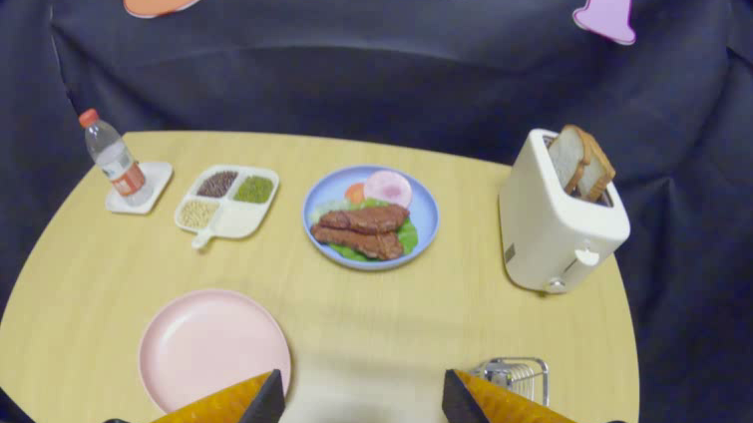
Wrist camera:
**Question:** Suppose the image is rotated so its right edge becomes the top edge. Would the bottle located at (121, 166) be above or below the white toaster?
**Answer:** Below.

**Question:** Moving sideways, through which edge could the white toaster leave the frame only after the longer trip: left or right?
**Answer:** Left.

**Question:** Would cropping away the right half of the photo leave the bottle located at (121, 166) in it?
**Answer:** Yes.

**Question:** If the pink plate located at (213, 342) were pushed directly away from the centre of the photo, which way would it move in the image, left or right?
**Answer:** Left.

